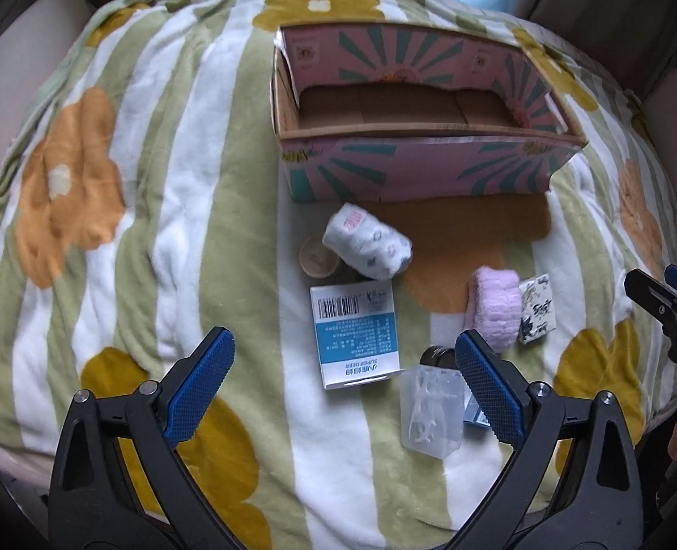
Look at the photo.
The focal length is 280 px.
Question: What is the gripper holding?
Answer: Nothing, its jaws are open

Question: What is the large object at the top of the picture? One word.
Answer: Box

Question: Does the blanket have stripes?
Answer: Yes, green and white ones

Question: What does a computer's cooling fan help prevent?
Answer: Overheating

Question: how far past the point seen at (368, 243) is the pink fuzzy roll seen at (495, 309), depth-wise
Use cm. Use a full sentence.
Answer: From the viewpoint, the pink fuzzy roll seen at (495, 309) is farther than the point seen at (368, 243) by approximately 2.8 cm.

